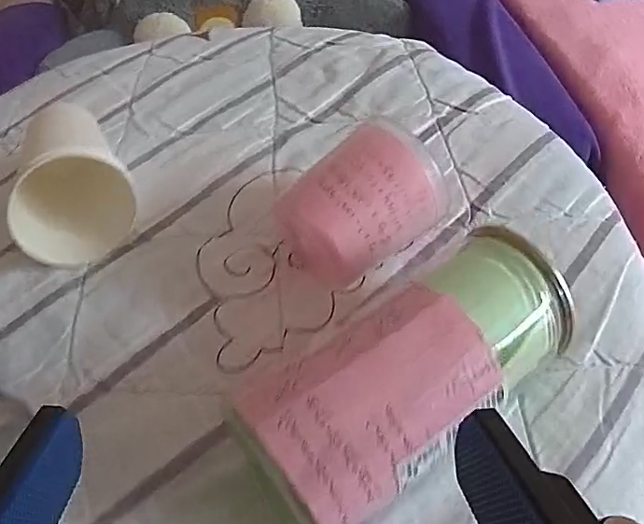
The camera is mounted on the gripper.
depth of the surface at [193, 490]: 0.230 meters
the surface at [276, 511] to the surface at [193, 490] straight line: 0.037 meters
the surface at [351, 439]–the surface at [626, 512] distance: 0.138 meters
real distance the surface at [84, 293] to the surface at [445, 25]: 0.656 meters
